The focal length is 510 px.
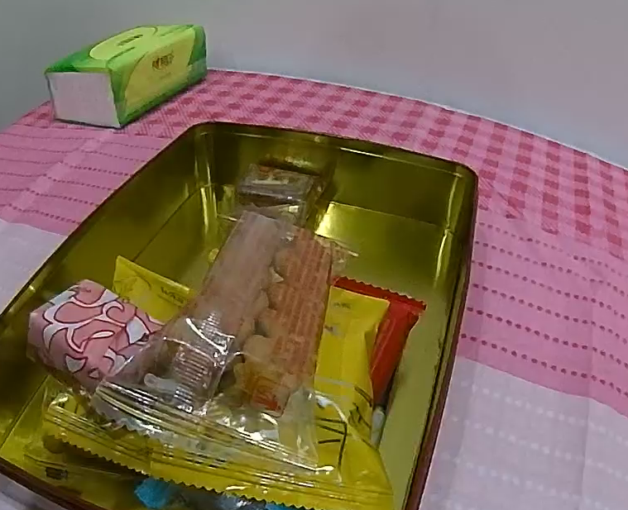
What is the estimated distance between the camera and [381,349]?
0.198 meters

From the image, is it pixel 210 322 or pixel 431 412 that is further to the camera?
pixel 431 412

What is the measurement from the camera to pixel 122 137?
0.412m

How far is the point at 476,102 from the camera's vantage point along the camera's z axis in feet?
1.484

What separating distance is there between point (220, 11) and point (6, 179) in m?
0.276

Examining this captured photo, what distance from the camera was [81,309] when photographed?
164 mm

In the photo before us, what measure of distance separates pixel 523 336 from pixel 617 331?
0.063 metres

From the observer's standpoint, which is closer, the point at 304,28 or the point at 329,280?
the point at 329,280

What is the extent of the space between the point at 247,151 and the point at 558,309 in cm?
20.6

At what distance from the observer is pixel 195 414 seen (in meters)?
0.128

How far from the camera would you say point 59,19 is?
577 mm

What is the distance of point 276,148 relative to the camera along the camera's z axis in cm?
30.9

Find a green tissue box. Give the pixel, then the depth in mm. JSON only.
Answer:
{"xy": [131, 69], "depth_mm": 410}

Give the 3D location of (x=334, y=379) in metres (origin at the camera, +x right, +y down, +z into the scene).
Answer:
(0.006, 0.038, 0.153)

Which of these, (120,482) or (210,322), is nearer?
(210,322)

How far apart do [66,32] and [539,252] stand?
63.0cm

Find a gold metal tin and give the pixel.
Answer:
(19, 350)

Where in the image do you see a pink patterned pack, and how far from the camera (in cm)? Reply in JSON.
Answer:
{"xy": [93, 333], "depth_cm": 15.7}

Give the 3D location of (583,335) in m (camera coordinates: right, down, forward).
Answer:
(0.145, 0.037, 0.246)

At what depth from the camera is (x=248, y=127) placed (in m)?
0.307
